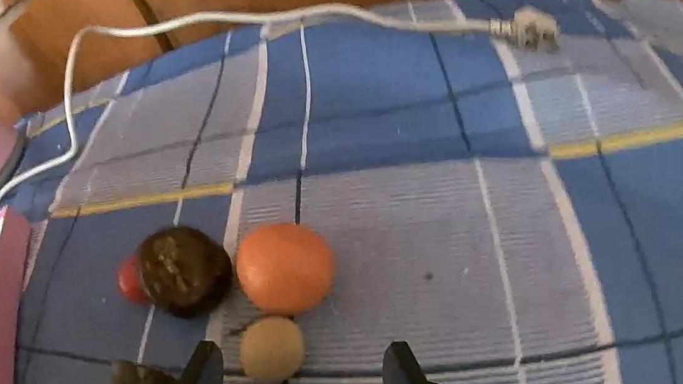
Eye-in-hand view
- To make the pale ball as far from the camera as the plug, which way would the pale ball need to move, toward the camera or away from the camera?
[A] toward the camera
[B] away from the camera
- B
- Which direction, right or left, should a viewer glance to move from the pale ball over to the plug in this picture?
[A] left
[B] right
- B
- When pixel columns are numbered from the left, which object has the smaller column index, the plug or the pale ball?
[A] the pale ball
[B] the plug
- A
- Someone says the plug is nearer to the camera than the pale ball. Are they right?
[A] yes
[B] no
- B
